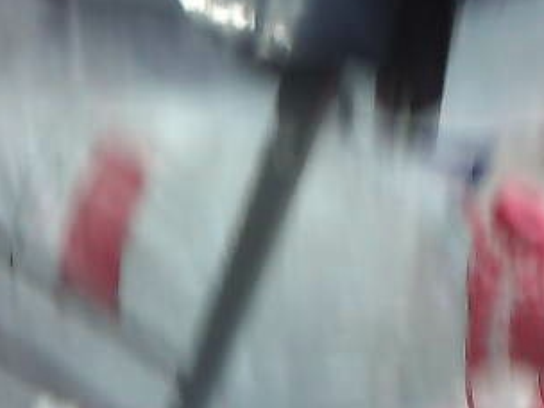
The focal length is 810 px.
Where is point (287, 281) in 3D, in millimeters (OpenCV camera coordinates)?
(10, 48, 502)

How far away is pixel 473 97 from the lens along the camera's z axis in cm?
36.0

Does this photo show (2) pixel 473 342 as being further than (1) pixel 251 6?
Yes

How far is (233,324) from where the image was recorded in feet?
1.433

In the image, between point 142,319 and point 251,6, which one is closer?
point 251,6

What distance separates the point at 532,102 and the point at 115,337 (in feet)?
1.055

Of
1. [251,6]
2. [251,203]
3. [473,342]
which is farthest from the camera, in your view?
[473,342]

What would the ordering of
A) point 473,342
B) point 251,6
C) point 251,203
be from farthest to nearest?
point 473,342 > point 251,203 > point 251,6

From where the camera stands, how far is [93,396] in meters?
0.585

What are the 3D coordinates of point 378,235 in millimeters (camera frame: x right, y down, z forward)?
(68, 20, 520)

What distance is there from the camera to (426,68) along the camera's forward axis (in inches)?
6.42

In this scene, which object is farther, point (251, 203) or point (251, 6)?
point (251, 203)

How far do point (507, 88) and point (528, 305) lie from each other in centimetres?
21.1

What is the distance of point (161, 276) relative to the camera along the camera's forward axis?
0.529 m

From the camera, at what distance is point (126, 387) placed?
1.860 ft

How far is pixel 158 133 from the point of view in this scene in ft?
1.733

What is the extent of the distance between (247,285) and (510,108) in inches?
6.21

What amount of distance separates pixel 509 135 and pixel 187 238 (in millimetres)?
235

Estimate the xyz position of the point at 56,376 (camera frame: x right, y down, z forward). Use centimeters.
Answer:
(-15.2, 12.2, 59.7)

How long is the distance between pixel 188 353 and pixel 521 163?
1.529 meters

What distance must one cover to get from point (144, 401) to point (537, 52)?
357 mm

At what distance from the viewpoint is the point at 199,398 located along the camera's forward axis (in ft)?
1.567

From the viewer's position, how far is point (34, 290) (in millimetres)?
581
